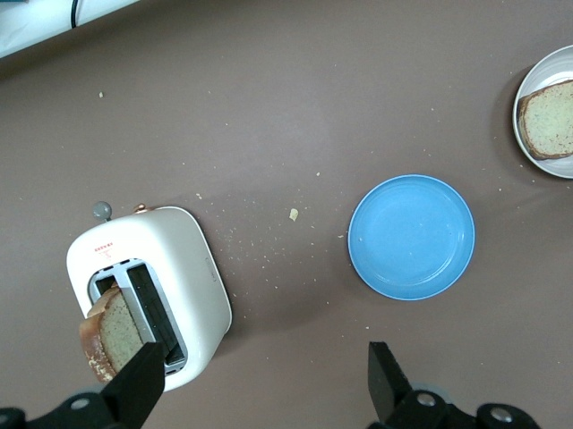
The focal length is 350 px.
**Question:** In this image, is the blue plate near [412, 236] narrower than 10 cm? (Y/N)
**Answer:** N.

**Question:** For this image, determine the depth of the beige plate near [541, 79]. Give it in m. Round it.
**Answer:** It's 0.53 m away.

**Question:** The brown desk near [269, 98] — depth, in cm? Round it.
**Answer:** 54 cm or so.

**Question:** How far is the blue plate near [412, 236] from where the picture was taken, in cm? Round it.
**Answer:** 56 cm.

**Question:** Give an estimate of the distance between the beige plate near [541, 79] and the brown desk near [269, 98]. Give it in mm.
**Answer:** Straight line: 417 mm.

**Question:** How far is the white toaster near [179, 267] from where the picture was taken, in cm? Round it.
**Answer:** About 42 cm from the camera.

